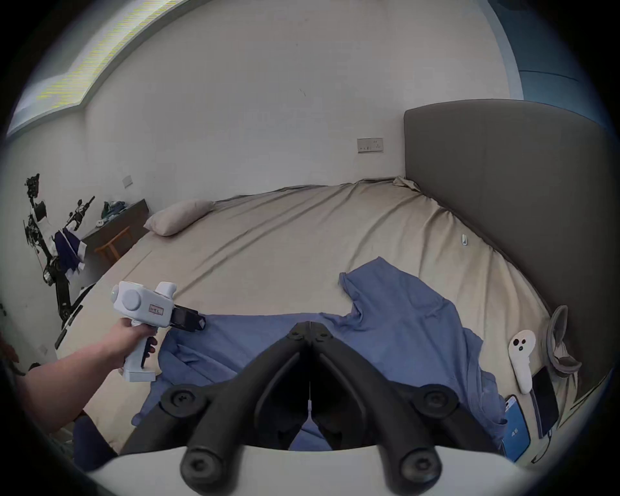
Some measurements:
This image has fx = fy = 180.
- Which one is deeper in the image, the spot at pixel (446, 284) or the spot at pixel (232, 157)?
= spot at pixel (232, 157)
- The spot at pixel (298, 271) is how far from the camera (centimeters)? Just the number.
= 49.9
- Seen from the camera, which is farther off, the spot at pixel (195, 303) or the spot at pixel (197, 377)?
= spot at pixel (195, 303)
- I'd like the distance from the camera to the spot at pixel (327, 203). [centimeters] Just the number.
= 90.2
